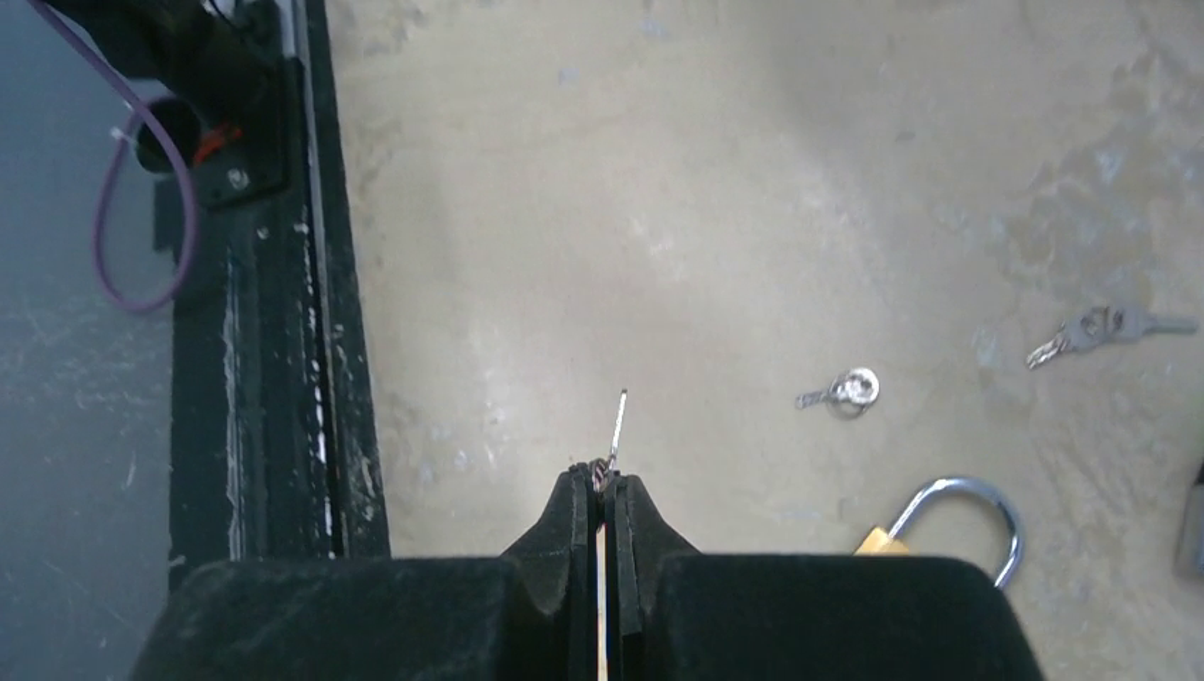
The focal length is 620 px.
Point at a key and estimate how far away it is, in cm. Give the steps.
Pixel: (1085, 332)
Edges: (1026, 364), (1108, 319)
Span in pixels = √((1108 − 1026)² + (364 − 319)²) = 94 px
True span ≈ 4.9 cm
Distance = focal length × true span / span in pixels = 620 × 4.9 / 94 = 32.3 cm
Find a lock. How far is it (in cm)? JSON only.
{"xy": [946, 485], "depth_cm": 30.8}
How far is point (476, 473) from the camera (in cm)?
37.0
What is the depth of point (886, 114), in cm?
38.3
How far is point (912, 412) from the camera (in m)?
0.328
